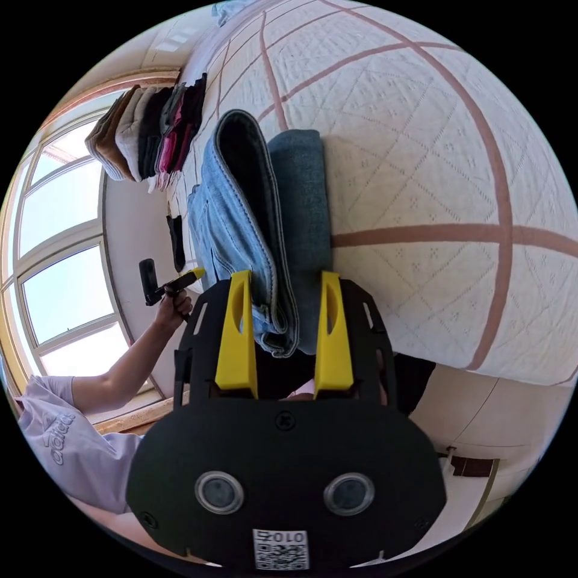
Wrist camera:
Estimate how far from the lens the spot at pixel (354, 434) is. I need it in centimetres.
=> 4.0 centimetres
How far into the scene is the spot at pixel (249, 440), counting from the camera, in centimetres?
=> 3.9 centimetres
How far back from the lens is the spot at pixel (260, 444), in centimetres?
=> 3.9 centimetres
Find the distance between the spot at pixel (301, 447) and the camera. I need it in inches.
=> 1.5 inches
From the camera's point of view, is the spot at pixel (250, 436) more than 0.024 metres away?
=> Yep
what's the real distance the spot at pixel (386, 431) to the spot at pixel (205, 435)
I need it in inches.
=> 2.3 inches
